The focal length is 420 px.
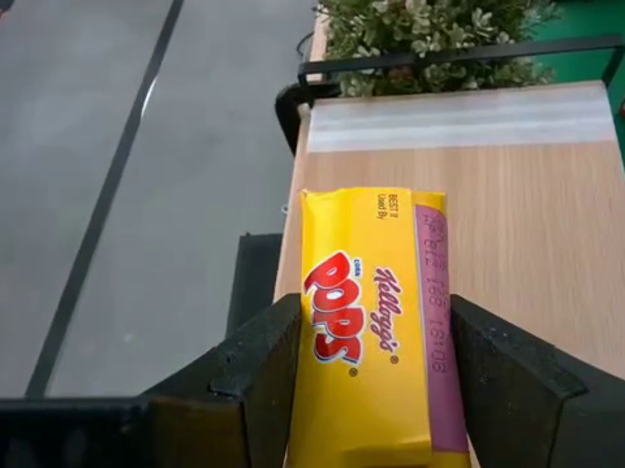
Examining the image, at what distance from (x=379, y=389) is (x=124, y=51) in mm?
2460

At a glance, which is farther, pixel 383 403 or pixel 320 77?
pixel 320 77

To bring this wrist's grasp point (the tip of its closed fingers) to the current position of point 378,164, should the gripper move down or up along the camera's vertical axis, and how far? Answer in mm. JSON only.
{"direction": "up", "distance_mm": 66}

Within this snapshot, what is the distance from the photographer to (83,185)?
5.857ft

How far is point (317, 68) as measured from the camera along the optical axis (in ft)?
0.931

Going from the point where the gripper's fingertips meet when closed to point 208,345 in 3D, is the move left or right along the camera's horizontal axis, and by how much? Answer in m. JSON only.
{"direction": "left", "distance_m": 0.338}

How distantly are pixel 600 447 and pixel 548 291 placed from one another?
0.185 metres

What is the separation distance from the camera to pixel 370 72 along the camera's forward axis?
29.2 centimetres

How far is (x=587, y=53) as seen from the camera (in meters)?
0.447

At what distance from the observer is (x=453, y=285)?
0.745ft

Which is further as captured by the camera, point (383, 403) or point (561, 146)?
point (561, 146)

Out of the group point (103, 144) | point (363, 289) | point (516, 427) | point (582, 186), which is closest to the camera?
point (516, 427)

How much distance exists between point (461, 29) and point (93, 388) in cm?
148.6

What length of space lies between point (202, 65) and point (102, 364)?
133.4 centimetres

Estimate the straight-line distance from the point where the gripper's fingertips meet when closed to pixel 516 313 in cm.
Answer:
13.9

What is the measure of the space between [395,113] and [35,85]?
2.487m

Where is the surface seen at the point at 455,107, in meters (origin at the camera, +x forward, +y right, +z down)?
(0.280, 0.097, -0.086)

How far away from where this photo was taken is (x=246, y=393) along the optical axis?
2.40 inches

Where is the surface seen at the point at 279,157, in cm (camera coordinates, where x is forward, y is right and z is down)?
(161.0, -12.2, -28.8)

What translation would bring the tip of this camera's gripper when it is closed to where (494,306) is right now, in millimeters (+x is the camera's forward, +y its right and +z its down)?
(108, 80, 18)

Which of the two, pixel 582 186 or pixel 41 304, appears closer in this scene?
pixel 582 186

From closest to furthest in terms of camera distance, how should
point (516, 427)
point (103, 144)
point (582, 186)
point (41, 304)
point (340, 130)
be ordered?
point (516, 427), point (582, 186), point (340, 130), point (41, 304), point (103, 144)

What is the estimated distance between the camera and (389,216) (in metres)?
0.100

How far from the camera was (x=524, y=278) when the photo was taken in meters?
0.219

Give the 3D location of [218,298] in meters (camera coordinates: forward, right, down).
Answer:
(1.402, -0.307, 0.212)

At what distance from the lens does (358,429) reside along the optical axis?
0.080 metres

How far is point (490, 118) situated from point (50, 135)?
2.192m
